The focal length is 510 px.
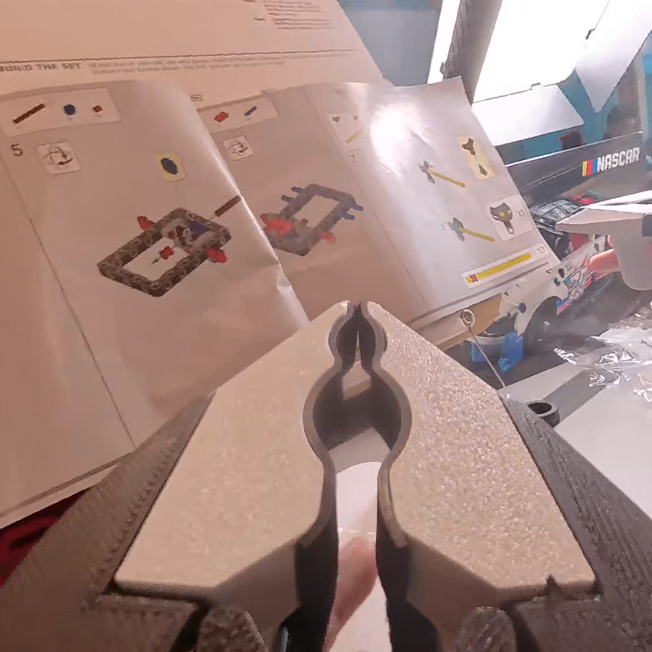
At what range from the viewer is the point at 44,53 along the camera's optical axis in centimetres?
32.2

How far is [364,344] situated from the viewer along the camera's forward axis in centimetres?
12.4

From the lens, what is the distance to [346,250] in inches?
13.11

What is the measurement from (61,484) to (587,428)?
1.474 feet

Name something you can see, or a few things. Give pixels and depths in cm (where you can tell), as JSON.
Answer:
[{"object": "open instruction booklet", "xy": [31, 272], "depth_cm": 25.0}, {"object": "crumpled clear bag", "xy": [651, 357]}, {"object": "small black ring", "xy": [548, 410]}]

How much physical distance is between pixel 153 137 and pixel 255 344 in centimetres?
12.6

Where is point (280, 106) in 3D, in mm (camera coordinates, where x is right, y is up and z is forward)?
(-29, 147, 356)

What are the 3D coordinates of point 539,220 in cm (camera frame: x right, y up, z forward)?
(26.2, 12.5, 60.2)

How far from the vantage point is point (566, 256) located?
0.62 metres

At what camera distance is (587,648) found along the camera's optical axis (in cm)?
5.4

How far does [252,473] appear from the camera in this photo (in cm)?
8.0

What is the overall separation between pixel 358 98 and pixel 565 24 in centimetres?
37.1

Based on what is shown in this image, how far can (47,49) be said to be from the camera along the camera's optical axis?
0.32 meters

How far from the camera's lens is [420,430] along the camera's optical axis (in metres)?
0.09
